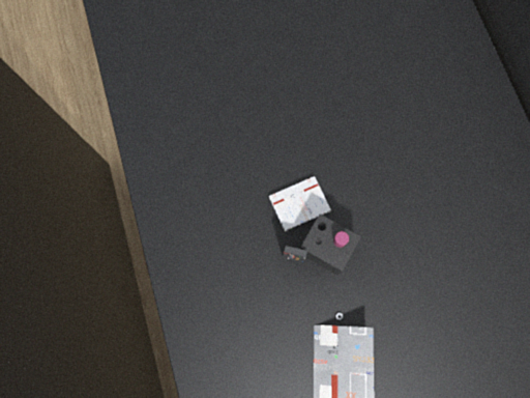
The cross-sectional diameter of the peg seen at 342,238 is 2.1 cm.
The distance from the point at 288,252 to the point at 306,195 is 13.0 cm.
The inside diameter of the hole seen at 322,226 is 1.5 cm.
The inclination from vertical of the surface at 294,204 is 90 deg.
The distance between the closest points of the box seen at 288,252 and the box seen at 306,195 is 3.5 cm.
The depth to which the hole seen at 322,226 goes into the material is 1.4 cm.
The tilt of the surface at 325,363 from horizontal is 33 deg.
